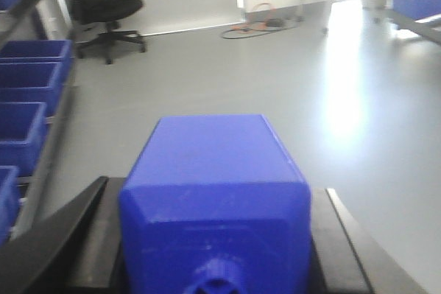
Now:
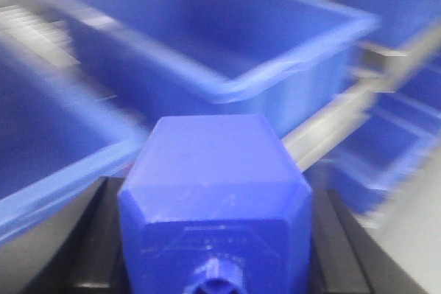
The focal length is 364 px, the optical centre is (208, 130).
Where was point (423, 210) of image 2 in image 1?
[367, 192]
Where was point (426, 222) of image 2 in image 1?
[369, 203]
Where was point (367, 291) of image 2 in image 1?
on the gripper
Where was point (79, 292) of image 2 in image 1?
on the gripper
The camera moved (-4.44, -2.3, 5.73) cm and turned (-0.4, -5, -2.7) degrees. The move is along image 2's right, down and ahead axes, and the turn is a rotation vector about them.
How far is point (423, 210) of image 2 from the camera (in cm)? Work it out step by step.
Match in image 1: (367, 192)
Lens distortion: small
With the camera's turn undone = (367, 192) rotated by (0.4, 5, 2.7) degrees = (403, 201)
Shift in x = 403 - 423 = -20 px
Pixels from centre = 403 - 208 = 195 px
Depth = (focal length × move right - pixels from centre × move ahead) / shift = (364 × (-4.44) - 195 × 5.73) / (-20) = (-1616.16 - 1117.35) / (-20) = -2733.51 / (-20) = 136.7 cm
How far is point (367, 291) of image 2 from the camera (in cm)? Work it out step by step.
Match in image 1: it moves with the camera, so can't triangulate
Estimated depth ≈ 7.4 cm
